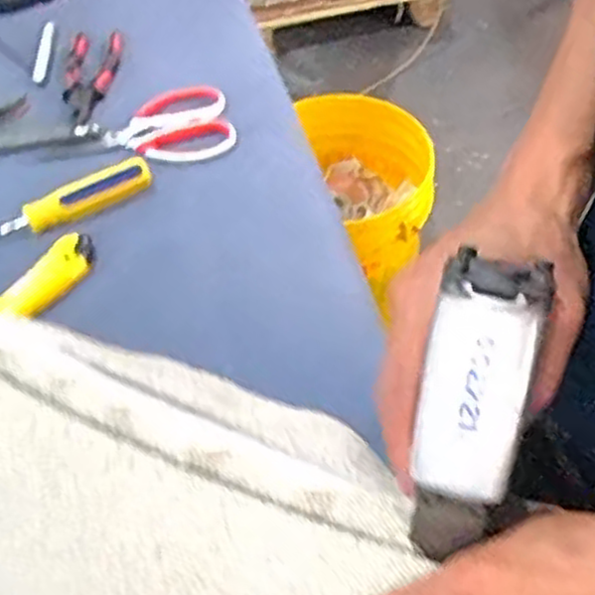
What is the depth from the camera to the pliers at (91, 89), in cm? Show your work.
Opposite edges: (108, 35), (89, 123)
Real span across the line of sight ≈ 9.4 cm
Apparent span = √((108 - 89)² + (123 - 35)²) = 90 px
Focal length ≈ 770 px
Distance from the camera = focal length × real span / apparent span = 770 × 9.4 / 90 = 80.4 cm
